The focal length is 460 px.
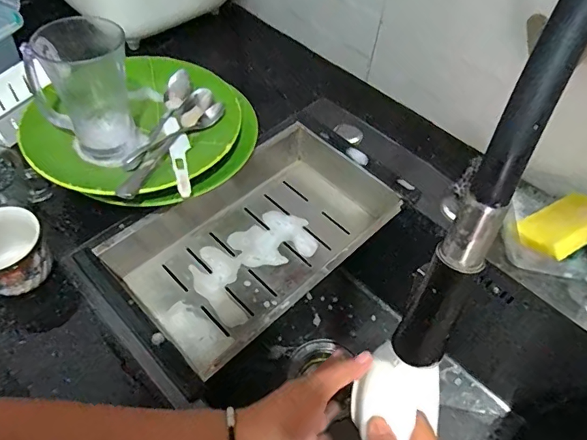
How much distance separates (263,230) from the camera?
0.591m

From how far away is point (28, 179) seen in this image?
495 millimetres

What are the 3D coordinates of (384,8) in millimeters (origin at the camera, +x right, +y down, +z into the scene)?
(123, -285, 620)

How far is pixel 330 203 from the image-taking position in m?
0.630

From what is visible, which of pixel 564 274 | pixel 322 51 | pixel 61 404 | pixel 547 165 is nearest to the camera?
pixel 61 404

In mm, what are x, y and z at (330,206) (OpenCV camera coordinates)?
(51, -19, 626)

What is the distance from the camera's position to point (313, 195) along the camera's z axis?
636 mm

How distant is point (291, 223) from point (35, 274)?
0.298m

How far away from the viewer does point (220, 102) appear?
21.61 inches

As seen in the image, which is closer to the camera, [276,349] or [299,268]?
[299,268]

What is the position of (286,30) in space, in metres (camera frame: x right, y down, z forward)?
(-0.012, -0.312, 0.755)

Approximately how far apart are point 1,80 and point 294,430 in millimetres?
576

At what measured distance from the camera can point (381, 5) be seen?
61.9cm

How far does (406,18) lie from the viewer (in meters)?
0.616

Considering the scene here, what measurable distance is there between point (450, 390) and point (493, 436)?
0.076m

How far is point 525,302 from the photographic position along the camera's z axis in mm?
526

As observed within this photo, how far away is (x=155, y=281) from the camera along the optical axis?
542mm

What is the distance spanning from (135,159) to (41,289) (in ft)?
0.553

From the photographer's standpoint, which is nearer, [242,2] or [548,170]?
[548,170]

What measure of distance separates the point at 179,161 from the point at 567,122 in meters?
0.441

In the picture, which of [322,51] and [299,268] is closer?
[299,268]

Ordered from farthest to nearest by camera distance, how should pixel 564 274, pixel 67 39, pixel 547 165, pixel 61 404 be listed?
pixel 547 165
pixel 564 274
pixel 67 39
pixel 61 404

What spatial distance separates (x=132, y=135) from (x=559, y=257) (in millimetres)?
480
